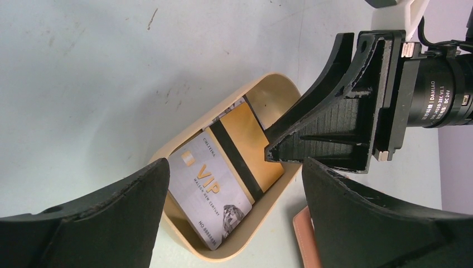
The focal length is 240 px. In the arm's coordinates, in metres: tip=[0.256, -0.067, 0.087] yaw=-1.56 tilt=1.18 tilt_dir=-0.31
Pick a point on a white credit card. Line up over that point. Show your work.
White credit card: pixel (207, 192)
Going straight down, the gripper lands at: (192, 167)
Gap right in the picture: about 0.015 m
Gap up in the picture: about -0.020 m
Picture right, in the arm's axes = (cos(yaw), sin(yaw)) = (cos(-1.56), sin(-1.56)) = (0.011, -1.000)
Picture up, in the arm's axes = (-sin(yaw), cos(yaw)) = (1.000, 0.011)
Move = gap right * picture right + gap up * picture up = 0.015 * (0.011, -1.000) + (-0.020) * (1.000, 0.011) = (-0.020, -0.015) m
Goal = tip + move = (0.256, -0.067) + (-0.020, -0.015) = (0.236, -0.082) m
Distance to move = sqrt((-0.020)^2 + (-0.015)^2) = 0.025 m
Lined up before moving (within 0.02 m)? 0.025 >= 0.02, so no
